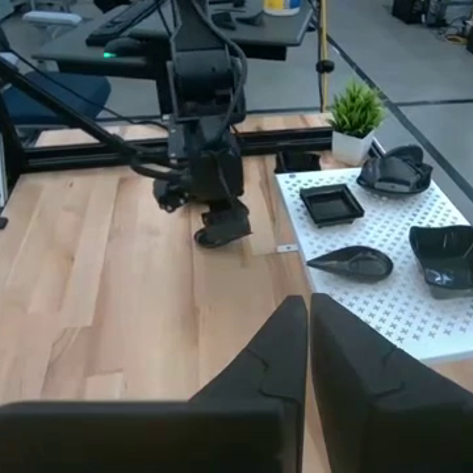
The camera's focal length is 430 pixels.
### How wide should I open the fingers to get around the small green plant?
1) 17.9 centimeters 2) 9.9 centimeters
2)

